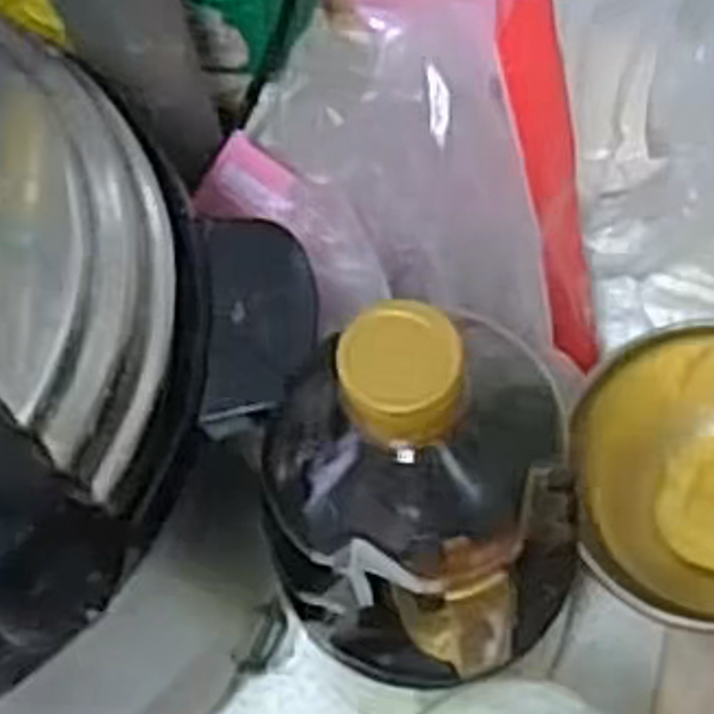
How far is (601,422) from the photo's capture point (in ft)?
1.91

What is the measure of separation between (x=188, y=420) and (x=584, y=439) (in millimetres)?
202

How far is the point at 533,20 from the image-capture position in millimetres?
539

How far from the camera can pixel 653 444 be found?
0.58m

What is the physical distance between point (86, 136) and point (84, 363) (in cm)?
7.9

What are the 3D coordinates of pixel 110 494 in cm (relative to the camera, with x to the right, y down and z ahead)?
(-7.4, 4.2, 42.5)

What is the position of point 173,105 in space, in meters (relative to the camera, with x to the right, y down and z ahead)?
(-0.076, -0.106, 0.606)

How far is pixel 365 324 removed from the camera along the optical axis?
0.36 metres

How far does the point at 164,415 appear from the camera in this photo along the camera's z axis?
0.44 metres

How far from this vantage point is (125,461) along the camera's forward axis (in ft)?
1.41

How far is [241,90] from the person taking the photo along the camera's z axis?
0.66 m

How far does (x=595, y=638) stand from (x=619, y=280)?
172 millimetres

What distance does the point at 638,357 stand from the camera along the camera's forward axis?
0.58 meters

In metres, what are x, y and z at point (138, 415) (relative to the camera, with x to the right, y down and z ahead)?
(-0.066, 0.019, 0.433)

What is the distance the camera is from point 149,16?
1.873 feet

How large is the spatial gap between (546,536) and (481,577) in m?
0.09
